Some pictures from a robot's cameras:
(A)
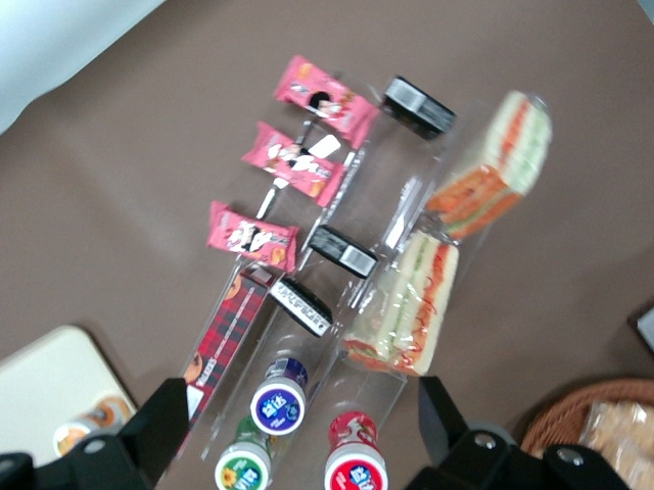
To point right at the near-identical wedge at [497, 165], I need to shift 14.7 cm right and 9.8 cm up.
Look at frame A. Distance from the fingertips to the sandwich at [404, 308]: 19.0 cm.
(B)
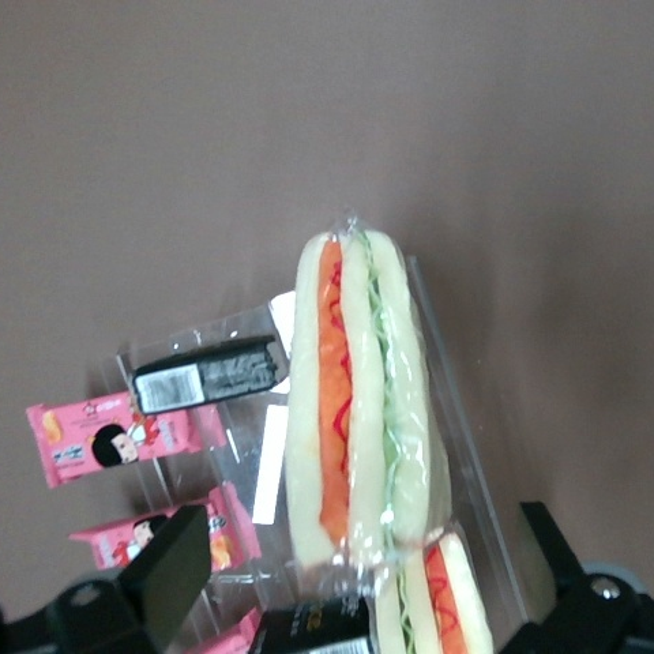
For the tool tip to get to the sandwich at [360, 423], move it 0.8 cm left, 0.5 cm up and 6.7 cm forward.
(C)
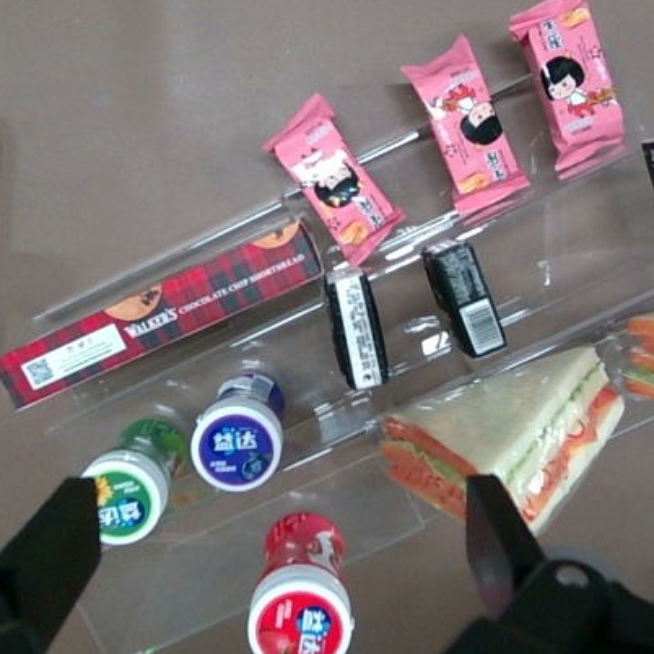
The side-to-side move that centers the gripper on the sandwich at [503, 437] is 9.9 cm right.
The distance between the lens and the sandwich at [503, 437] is 32.0 cm.
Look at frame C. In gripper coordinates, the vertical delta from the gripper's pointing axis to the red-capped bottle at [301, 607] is 15.1 cm down.
